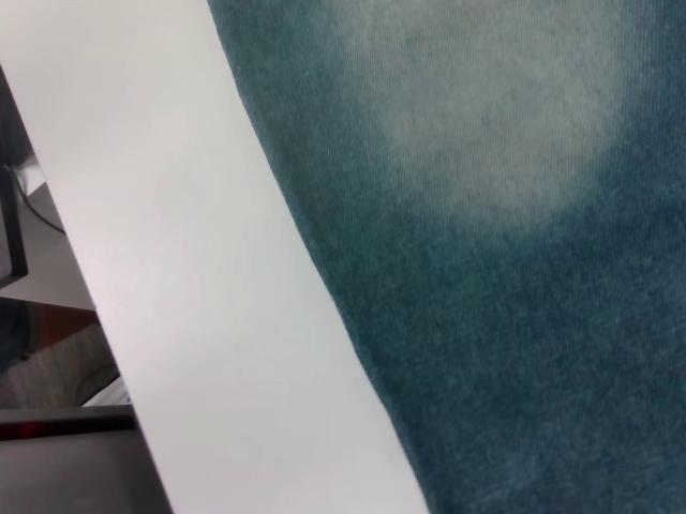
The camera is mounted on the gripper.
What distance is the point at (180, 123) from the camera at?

~27.5 cm

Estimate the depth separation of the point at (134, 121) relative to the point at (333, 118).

~4.2 cm

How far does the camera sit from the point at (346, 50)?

~24.7 cm

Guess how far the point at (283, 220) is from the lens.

~24.9 cm

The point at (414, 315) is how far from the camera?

~21.9 cm

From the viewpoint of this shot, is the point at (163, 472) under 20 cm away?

nope

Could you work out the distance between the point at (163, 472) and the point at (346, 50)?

~17.5 cm

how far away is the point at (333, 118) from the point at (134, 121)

~9.8 cm

